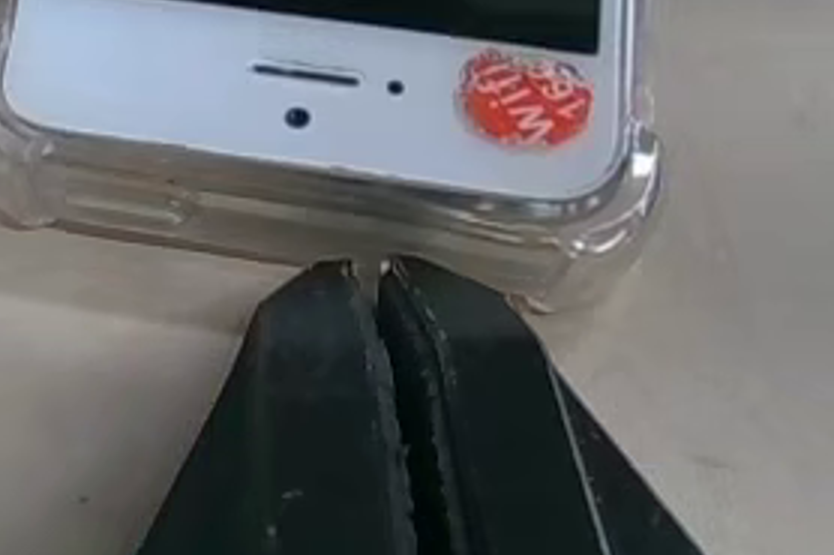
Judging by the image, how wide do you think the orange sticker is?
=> 1.1cm
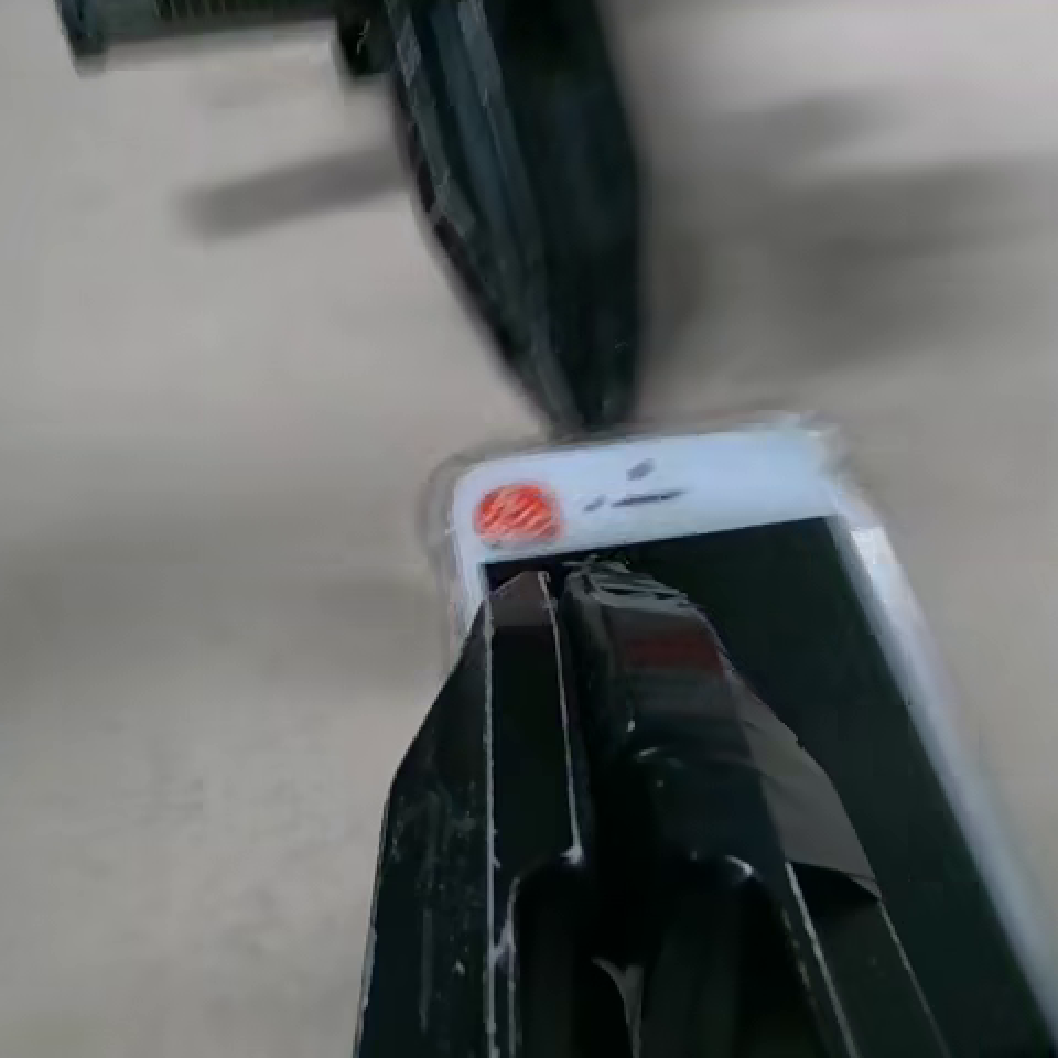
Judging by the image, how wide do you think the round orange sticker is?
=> 1.1cm
